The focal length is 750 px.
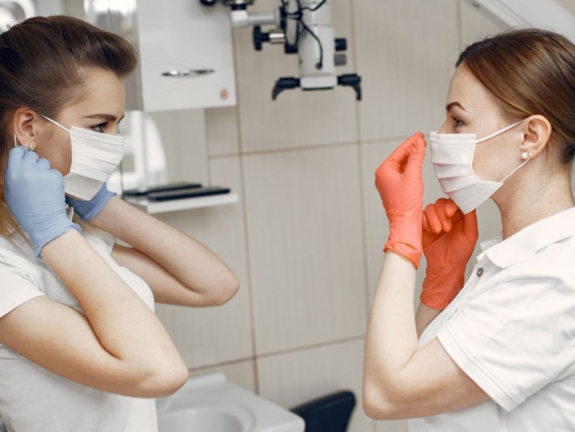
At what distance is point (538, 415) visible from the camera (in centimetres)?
114

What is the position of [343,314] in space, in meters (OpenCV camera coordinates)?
(0.17, 0.29, 2.25)

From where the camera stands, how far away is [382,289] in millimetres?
1187

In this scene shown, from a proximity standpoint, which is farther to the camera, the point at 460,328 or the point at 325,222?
the point at 325,222

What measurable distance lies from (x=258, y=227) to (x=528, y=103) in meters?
1.05

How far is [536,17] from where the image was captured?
5.60 ft

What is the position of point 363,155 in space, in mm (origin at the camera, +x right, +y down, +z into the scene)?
(225, -179, 2221)

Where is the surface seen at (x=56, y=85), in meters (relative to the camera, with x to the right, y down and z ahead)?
(-0.37, -0.21, 1.22)

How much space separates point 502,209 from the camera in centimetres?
130

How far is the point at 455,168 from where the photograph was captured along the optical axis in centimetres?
127

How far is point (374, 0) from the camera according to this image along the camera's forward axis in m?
2.18

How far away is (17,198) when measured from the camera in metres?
1.17

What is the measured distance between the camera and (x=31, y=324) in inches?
42.9

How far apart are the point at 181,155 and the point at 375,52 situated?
26.2 inches

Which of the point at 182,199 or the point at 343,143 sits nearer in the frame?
the point at 182,199

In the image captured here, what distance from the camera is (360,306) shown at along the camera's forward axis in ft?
7.46

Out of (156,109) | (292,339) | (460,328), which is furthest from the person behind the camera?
(292,339)

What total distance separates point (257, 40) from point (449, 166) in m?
0.73

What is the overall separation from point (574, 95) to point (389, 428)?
1.42 metres

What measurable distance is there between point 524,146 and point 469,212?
218mm

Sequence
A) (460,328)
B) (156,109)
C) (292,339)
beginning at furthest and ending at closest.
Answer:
(292,339) → (156,109) → (460,328)

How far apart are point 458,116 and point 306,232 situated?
38.0 inches

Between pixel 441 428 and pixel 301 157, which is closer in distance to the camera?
pixel 441 428
